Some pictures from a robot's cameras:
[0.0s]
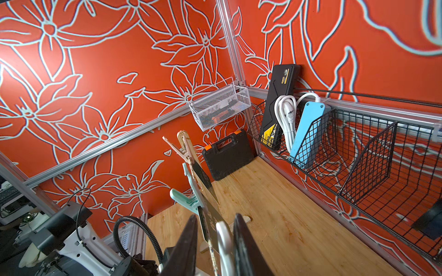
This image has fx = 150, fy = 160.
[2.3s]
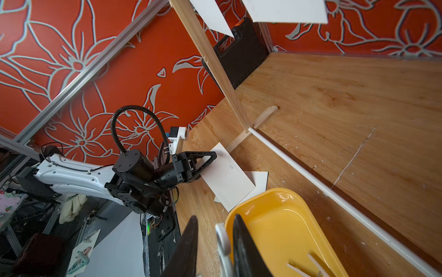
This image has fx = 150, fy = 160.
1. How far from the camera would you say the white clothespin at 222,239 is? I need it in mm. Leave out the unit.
68
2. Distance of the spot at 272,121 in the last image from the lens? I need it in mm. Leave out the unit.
496
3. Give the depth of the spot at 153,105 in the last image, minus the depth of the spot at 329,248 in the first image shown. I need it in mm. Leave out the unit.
222
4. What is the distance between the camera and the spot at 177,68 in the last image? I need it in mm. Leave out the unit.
679
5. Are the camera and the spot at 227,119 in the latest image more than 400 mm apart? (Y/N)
Y.
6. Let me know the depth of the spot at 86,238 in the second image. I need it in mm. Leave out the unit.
709
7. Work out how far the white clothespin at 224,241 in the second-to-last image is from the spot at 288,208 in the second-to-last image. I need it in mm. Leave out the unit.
648
